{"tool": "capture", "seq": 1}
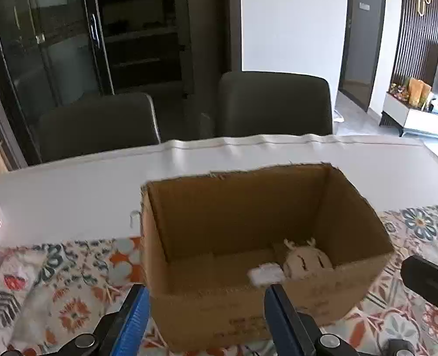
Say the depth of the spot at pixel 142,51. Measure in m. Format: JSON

{"result_m": 2.96}

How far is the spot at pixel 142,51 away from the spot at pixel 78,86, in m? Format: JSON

{"result_m": 1.87}

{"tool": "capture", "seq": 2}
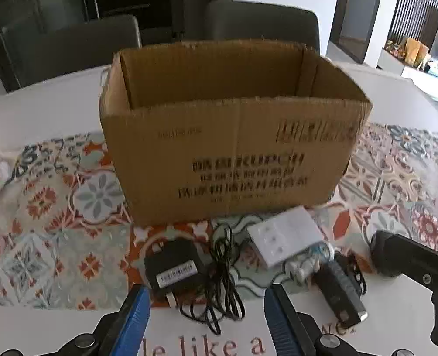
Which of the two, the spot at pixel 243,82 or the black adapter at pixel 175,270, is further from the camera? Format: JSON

{"result": "spot at pixel 243,82"}

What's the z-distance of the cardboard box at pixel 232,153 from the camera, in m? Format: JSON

{"result_m": 0.22}

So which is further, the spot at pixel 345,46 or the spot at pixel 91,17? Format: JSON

{"result": "spot at pixel 345,46"}

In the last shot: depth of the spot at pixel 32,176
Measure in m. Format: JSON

{"result_m": 0.35}

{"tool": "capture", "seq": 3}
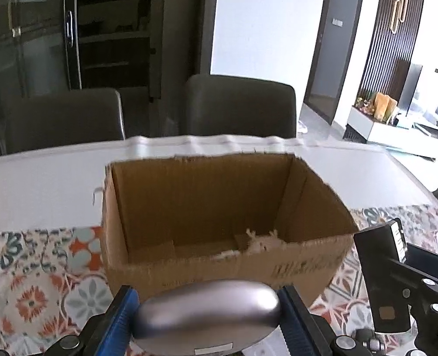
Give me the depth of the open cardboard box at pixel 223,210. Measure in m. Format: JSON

{"result_m": 0.36}

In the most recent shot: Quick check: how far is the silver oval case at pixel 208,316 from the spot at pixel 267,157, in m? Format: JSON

{"result_m": 0.26}

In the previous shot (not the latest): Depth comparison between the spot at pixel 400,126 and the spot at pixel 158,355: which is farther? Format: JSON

{"result": "spot at pixel 400,126"}

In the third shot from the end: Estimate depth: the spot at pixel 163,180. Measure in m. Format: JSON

{"result_m": 0.29}

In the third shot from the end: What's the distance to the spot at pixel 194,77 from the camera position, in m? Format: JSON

{"result_m": 1.59}

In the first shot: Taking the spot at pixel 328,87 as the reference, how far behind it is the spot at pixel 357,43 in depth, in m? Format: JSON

{"result_m": 2.14}

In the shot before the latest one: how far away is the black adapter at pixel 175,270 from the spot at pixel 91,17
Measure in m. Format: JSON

{"result_m": 1.57}

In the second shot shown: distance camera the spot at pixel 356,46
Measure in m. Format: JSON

{"result_m": 2.93}

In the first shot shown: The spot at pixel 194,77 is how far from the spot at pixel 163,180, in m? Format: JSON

{"result_m": 1.44}

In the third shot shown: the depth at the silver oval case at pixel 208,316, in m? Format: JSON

{"result_m": 0.09}

